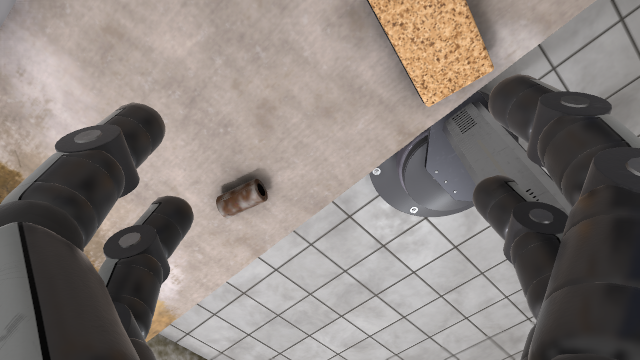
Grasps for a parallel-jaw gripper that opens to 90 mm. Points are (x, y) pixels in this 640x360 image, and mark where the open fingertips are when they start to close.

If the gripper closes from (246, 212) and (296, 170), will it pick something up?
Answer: No

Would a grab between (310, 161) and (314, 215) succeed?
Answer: No

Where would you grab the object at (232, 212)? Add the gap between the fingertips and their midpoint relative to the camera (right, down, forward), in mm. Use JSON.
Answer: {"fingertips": [[230, 177], [253, 208]], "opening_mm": 45, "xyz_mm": [-83, 14, 418]}

